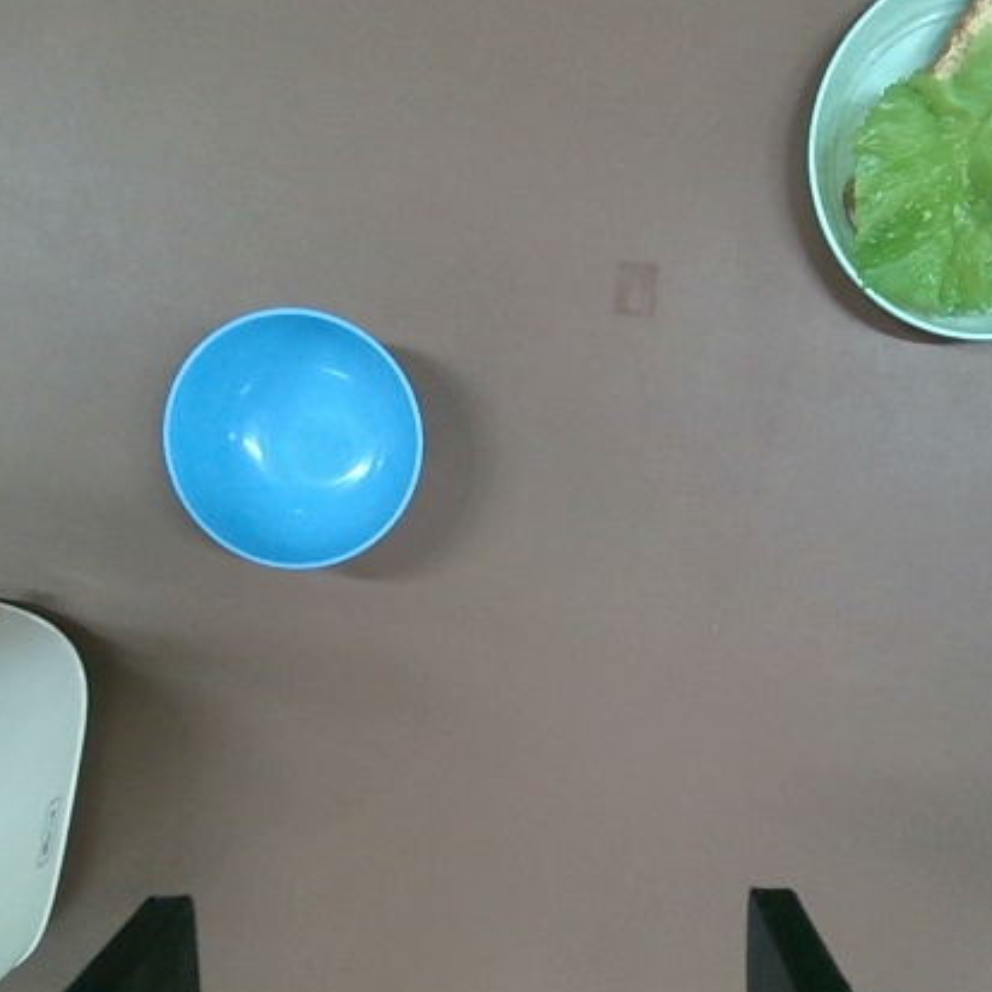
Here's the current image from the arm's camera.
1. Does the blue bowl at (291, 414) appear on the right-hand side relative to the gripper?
nope
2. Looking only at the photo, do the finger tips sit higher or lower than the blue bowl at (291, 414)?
lower
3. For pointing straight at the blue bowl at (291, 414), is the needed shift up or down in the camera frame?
up
